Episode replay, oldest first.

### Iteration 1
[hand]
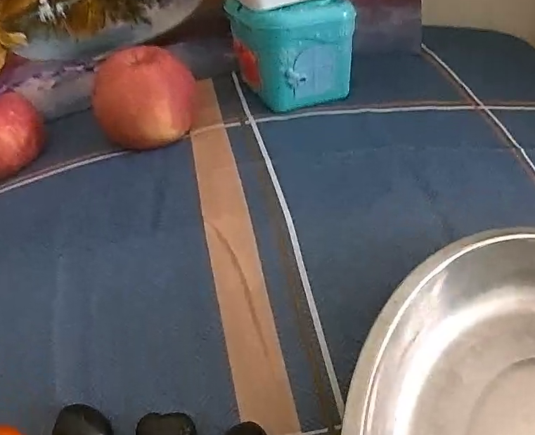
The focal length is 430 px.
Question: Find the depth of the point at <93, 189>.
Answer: ~27.6 cm

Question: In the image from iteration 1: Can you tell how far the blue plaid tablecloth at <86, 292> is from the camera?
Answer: ~21.8 cm


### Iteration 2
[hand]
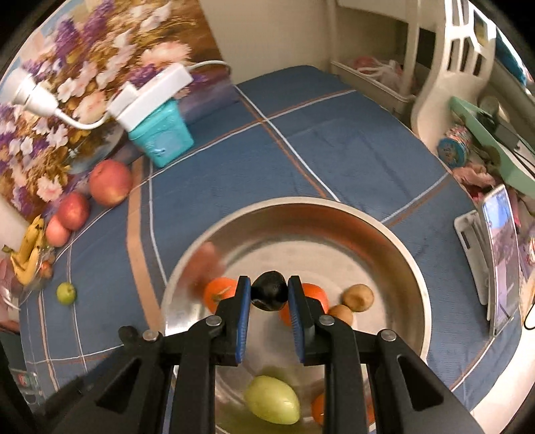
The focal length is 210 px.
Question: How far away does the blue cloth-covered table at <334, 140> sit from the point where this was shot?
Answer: ~23.7 cm

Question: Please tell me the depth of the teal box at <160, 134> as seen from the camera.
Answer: ~23.4 cm


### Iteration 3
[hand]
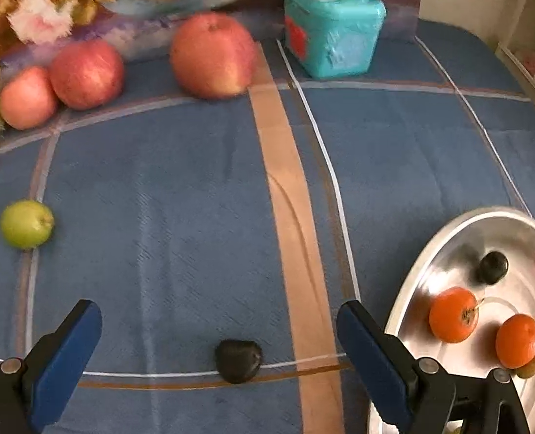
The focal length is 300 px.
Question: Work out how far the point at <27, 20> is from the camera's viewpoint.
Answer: ~18.9 cm

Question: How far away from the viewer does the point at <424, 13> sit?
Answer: ~33.8 cm

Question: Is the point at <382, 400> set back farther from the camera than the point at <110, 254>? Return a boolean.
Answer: False

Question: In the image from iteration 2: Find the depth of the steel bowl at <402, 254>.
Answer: ~14.0 cm


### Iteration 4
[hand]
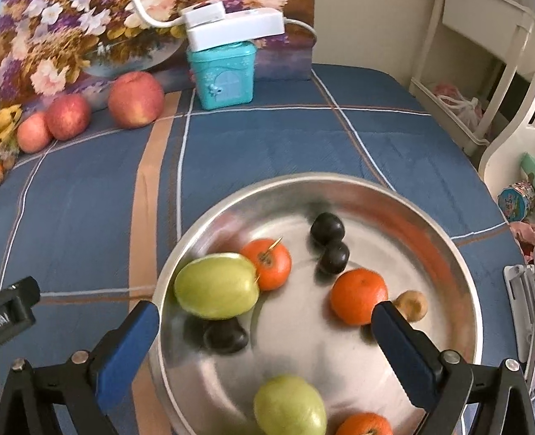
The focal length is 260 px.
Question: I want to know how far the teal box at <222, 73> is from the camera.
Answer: ~26.5 cm

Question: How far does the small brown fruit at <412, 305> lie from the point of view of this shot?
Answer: ~15.0 cm


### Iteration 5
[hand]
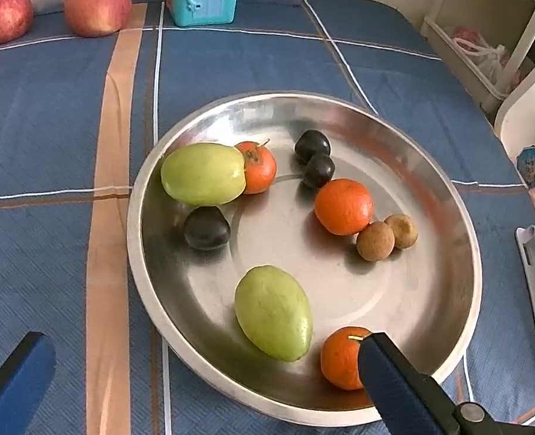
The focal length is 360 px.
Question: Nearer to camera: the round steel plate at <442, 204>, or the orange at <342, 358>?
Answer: The orange

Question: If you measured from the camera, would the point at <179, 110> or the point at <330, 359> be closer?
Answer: The point at <330, 359>

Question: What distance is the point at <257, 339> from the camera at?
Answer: ~17.6 cm

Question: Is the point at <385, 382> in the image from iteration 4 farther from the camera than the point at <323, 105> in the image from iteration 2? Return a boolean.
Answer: False

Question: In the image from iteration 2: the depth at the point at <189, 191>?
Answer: ~24.0 cm

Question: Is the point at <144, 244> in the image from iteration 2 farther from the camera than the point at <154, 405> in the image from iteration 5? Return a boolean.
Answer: True

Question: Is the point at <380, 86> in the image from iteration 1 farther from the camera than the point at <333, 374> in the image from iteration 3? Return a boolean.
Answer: True

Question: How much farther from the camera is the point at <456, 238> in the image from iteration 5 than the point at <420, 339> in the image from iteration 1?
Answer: 5.4 cm

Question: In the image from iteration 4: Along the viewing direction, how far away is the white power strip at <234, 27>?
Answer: ~23.0 cm

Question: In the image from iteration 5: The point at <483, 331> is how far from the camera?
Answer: ~22.7 cm

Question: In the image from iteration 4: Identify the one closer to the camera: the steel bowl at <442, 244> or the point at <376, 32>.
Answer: The steel bowl at <442, 244>

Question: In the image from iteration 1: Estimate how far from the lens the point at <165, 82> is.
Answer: ~27.4 cm

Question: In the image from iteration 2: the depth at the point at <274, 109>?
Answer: ~28.5 cm

